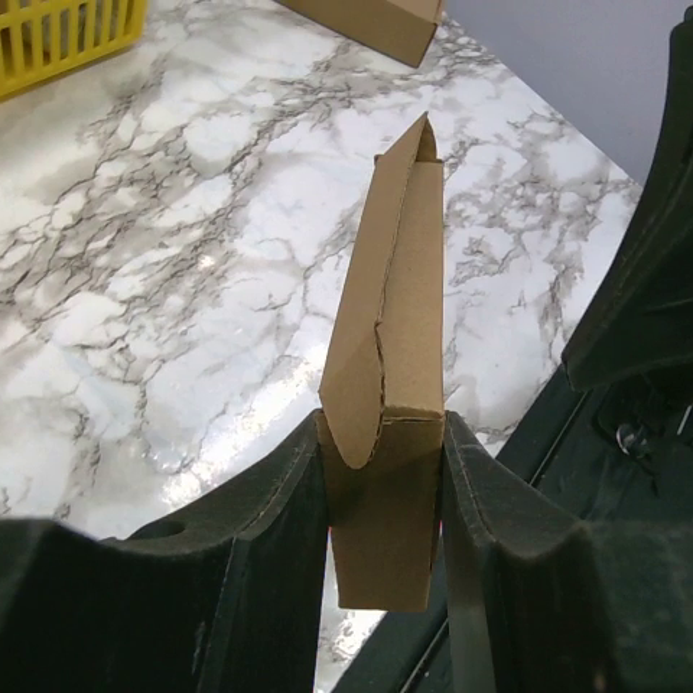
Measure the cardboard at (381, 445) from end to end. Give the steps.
Real size ≈ 13.3 cm
Edge pixels: (381, 156), (381, 608)
Size in the image = 608 - 156 = 452 px
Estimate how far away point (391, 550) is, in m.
0.141
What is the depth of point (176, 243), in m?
0.396
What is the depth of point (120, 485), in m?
0.313
